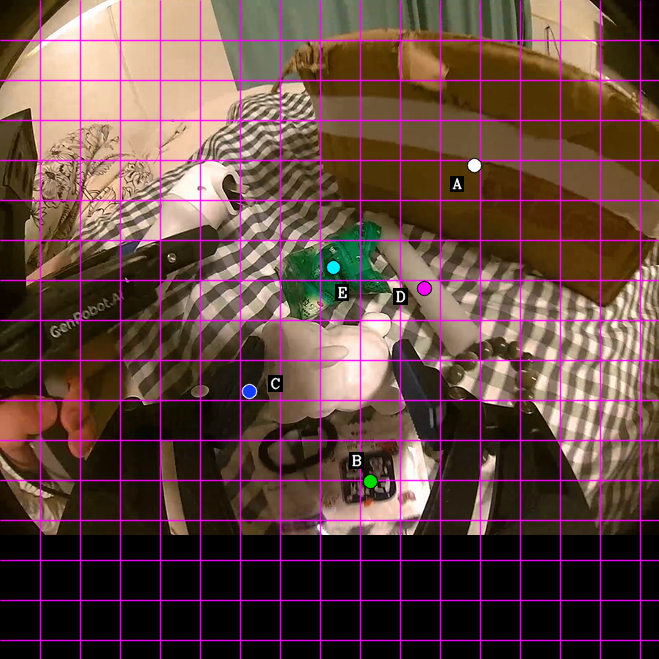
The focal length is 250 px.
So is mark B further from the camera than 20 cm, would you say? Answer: no
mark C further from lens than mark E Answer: no
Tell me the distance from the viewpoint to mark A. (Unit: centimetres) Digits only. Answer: 11.5
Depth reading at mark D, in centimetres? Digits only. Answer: 15.4
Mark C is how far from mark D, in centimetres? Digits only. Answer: 11.9
